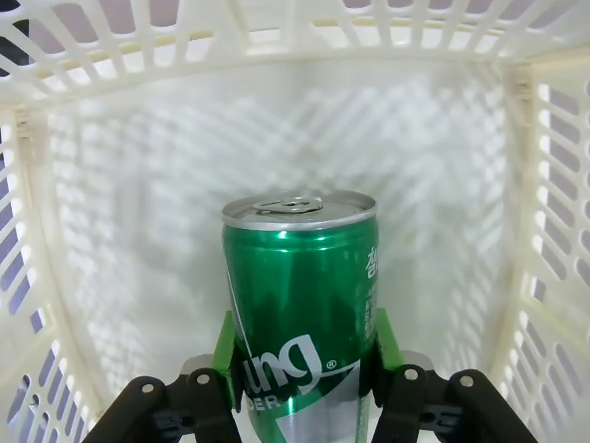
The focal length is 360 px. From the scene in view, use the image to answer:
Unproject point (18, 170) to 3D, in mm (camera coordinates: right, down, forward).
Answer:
(-124, -24, 128)

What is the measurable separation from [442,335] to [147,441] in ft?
0.48

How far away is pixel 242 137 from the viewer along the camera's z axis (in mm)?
142

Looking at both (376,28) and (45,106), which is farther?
(45,106)

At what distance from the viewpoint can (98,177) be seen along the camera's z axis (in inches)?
5.64

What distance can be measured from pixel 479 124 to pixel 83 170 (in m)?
0.18

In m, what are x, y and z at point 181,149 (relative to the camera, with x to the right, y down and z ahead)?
(-0.047, -0.030, 0.142)

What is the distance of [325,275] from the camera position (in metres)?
0.10

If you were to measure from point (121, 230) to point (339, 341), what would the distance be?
0.349 feet

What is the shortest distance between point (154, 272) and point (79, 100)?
0.09 m

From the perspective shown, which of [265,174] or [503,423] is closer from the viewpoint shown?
[503,423]

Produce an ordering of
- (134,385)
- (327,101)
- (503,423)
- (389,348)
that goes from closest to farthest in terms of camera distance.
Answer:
1. (503,423)
2. (134,385)
3. (389,348)
4. (327,101)

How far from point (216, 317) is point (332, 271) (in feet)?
0.27

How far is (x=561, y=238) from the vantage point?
123 millimetres

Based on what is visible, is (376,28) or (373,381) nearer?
(376,28)

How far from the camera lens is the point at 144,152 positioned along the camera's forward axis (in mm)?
142

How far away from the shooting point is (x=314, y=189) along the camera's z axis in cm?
14.8

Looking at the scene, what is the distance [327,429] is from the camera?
0.12m

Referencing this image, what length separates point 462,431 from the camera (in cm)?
8.5

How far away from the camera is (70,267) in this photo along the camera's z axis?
6.03 inches

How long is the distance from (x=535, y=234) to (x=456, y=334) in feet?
0.22

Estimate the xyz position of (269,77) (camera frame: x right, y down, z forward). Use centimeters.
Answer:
(-1.0, -5.8, 13.6)

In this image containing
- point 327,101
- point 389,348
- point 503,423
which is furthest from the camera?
point 327,101
